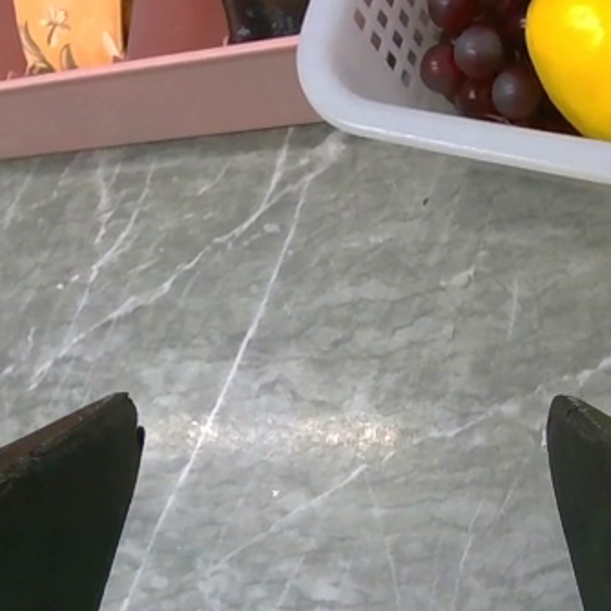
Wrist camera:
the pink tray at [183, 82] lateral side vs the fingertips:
Left.
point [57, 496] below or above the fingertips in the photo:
Below.
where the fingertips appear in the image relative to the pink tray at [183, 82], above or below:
Below.
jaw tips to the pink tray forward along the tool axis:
9 inches.
